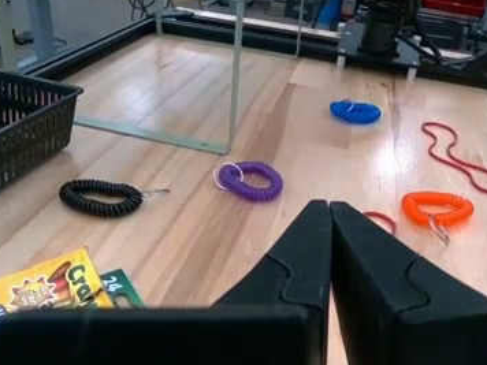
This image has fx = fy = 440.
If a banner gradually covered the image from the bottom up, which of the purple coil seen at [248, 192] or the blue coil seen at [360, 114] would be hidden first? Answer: the purple coil
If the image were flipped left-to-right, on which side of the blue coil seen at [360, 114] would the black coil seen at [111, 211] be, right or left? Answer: right
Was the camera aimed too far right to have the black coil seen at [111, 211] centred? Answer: yes
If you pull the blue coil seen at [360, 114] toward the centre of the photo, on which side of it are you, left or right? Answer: left
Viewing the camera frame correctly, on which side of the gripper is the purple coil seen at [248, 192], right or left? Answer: left
